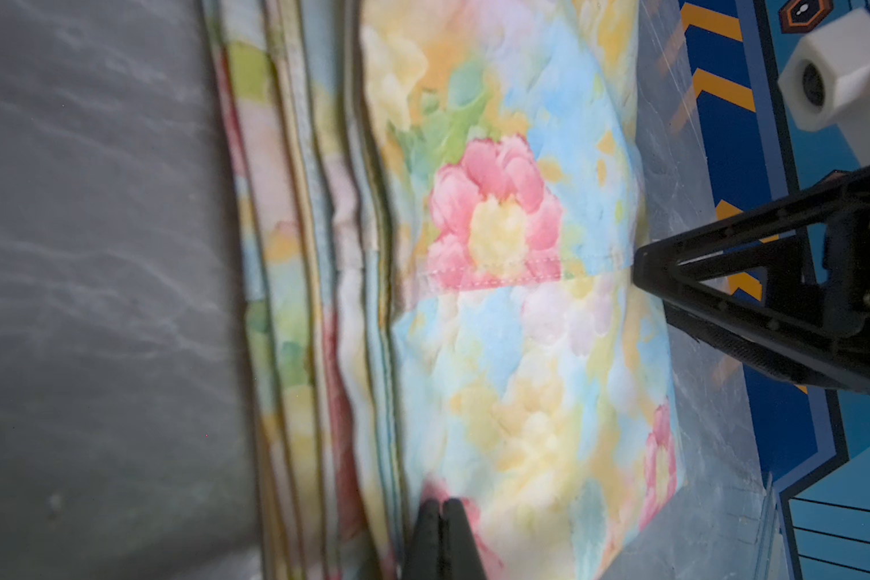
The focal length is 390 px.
fingertips—the cloth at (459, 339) distance? A rough figure will do. Use a full sentence.
Measured at the fingertips, my distance to the cloth is 42 mm.
